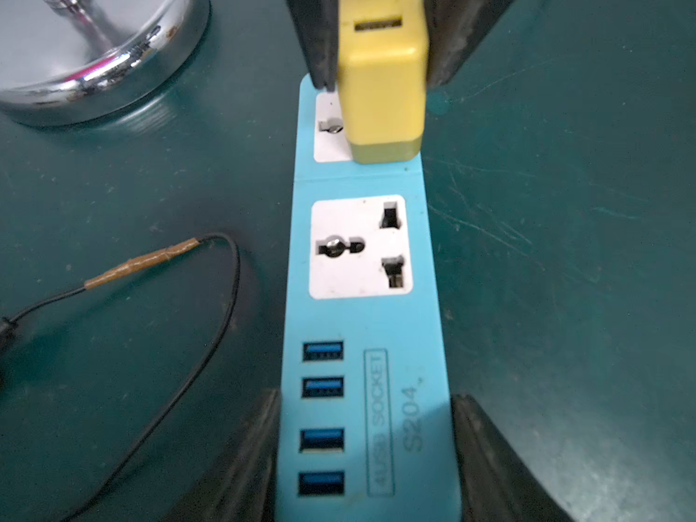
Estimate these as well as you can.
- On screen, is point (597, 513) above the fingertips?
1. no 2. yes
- 1
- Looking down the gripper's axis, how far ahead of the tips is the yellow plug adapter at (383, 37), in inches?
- 1.0in
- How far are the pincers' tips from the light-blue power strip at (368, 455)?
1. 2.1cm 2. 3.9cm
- 1
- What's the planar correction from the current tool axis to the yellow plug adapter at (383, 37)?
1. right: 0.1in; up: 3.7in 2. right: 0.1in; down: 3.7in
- 1
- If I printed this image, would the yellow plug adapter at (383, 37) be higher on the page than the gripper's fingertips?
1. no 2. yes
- 2
